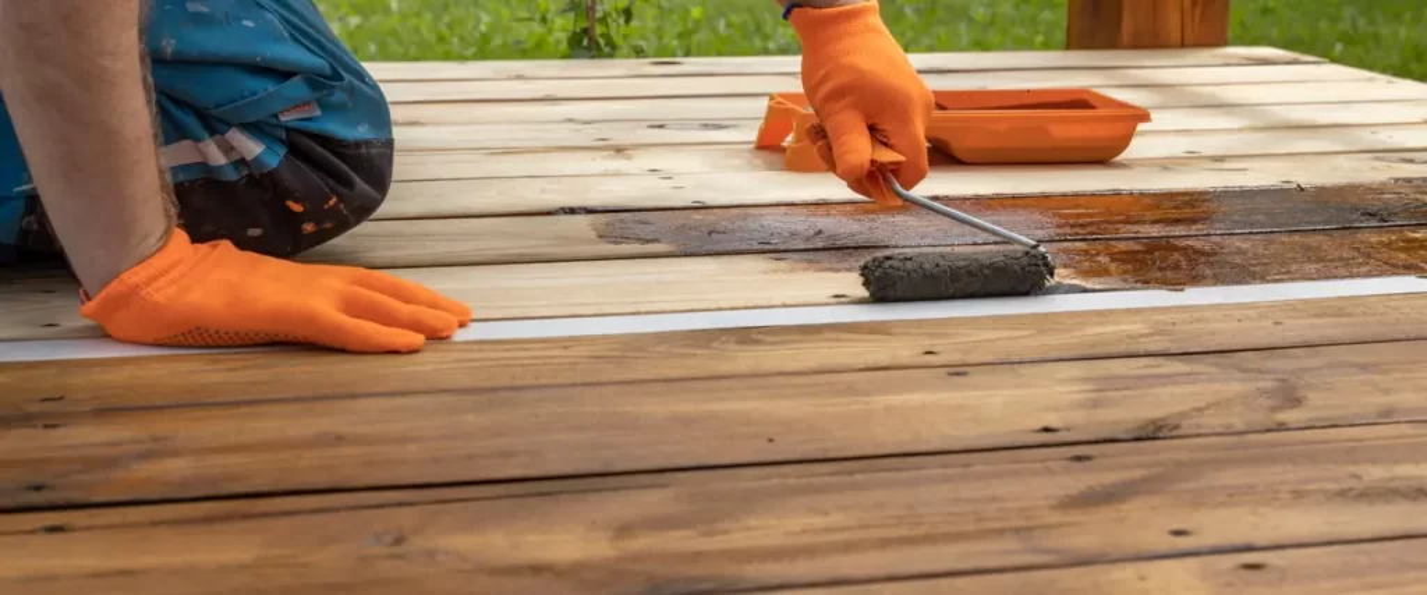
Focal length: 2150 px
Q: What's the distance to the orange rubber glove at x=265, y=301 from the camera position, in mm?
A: It's roughly 1257 millimetres from the lens.
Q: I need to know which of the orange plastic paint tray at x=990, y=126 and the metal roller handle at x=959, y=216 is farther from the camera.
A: the orange plastic paint tray
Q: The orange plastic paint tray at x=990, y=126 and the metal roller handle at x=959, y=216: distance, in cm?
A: I'd say 36.1 centimetres.
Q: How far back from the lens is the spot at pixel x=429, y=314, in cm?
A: About 128.4 centimetres.
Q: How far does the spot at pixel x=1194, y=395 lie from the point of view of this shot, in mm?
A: Around 1202 millimetres.
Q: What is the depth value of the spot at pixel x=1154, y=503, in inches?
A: Somewhere near 42.7 inches.
